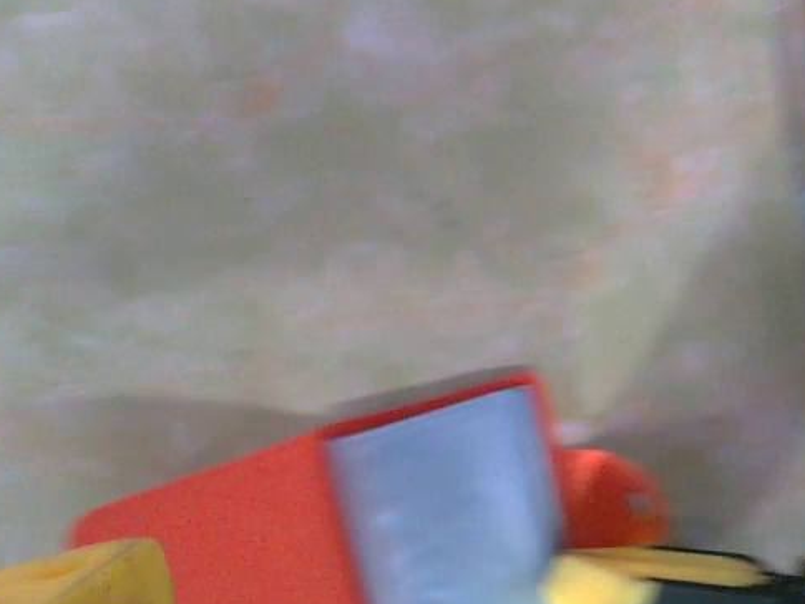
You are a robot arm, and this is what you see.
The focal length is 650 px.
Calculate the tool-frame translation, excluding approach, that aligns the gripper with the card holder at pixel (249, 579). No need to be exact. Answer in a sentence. Move 3 inches to the left and 3 inches down.
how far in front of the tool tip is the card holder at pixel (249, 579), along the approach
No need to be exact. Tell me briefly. 2 inches or so.
